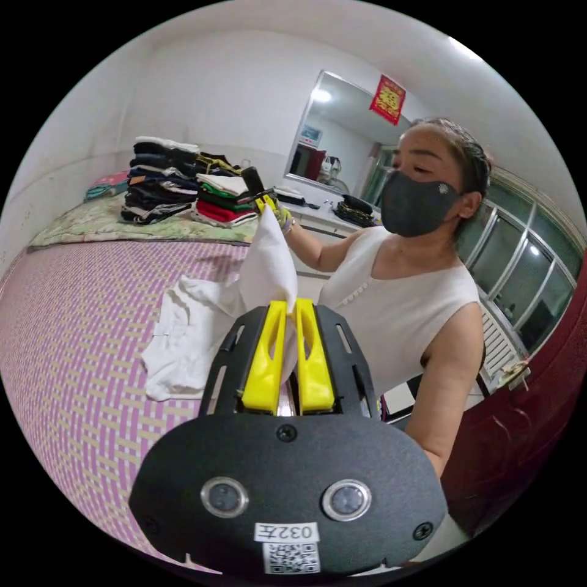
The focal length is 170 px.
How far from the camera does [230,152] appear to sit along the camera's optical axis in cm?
155.4

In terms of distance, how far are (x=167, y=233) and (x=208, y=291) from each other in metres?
0.550

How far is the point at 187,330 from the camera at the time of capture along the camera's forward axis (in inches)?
15.91

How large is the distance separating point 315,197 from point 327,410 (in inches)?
101.42

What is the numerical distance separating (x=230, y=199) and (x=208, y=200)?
0.437 ft

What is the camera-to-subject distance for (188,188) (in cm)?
89.4

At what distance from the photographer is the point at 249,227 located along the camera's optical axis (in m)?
0.932

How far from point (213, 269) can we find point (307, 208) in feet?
5.730

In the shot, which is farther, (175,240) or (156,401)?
(175,240)

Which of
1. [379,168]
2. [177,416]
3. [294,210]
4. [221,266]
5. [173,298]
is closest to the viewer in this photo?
[177,416]

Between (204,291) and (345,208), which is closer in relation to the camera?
(204,291)

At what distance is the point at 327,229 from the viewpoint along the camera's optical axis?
202.0 cm

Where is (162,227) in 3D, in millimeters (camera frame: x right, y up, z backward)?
(-733, 394, -724)

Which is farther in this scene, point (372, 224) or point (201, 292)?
point (372, 224)

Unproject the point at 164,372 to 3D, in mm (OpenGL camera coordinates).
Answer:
(-303, -167, -305)

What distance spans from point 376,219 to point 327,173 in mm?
3127

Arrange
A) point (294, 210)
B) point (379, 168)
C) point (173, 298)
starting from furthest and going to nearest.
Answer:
point (379, 168) > point (294, 210) > point (173, 298)

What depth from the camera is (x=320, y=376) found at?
2.82 inches

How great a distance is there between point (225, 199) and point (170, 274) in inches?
19.44

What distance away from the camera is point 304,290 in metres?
2.246

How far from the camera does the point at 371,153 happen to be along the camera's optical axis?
373.2 centimetres

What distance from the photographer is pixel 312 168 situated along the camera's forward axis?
3.754 meters

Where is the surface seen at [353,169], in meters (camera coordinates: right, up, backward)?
(1.710, 3.870, -4.091)
